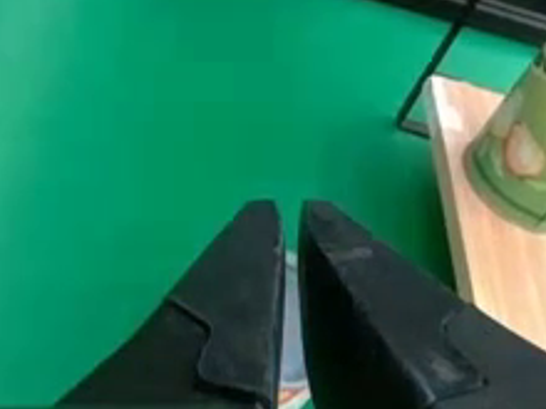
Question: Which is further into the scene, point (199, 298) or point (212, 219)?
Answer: Point (212, 219)

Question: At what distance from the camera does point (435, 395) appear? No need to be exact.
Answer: 6 centimeters

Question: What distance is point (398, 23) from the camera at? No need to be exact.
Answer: 60 centimeters

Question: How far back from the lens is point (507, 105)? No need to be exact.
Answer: 40 centimeters

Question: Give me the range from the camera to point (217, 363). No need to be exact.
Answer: 7 centimeters

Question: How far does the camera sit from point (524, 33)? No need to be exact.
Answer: 64 centimeters

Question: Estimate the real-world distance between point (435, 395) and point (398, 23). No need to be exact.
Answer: 56 centimeters

